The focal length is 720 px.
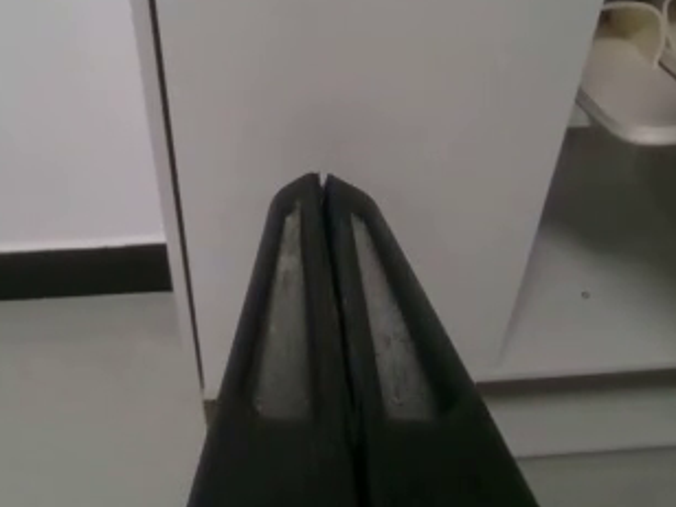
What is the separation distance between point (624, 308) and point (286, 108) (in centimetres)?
43.7

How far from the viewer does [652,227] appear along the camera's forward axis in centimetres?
79.1

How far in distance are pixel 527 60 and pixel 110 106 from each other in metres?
0.437

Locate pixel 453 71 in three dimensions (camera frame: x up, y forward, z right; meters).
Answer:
(0.107, 0.432, 0.066)

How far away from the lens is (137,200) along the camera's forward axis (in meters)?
0.788

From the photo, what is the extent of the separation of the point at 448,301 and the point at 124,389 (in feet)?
1.293

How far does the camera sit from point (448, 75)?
0.433m

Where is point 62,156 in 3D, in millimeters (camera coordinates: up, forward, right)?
(102, 736, -290)

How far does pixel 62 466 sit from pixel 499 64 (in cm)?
56.7

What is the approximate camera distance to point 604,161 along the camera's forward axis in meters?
0.846

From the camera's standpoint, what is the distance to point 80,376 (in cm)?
78.1

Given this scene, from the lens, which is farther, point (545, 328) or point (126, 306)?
point (126, 306)

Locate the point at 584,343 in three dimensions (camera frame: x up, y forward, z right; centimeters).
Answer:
(-8.1, 68.7, 22.1)

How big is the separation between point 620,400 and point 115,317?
0.560 metres

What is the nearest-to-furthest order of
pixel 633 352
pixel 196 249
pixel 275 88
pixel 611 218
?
1. pixel 275 88
2. pixel 196 249
3. pixel 633 352
4. pixel 611 218

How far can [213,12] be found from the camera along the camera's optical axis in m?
0.378

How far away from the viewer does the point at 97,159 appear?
2.443ft

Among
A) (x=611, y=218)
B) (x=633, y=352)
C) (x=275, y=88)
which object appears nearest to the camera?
(x=275, y=88)

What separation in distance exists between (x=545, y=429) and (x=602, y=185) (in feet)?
0.885

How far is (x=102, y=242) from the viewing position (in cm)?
81.3

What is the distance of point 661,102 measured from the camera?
21.45 inches

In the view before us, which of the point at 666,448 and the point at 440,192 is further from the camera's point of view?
the point at 666,448

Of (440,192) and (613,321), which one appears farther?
(613,321)
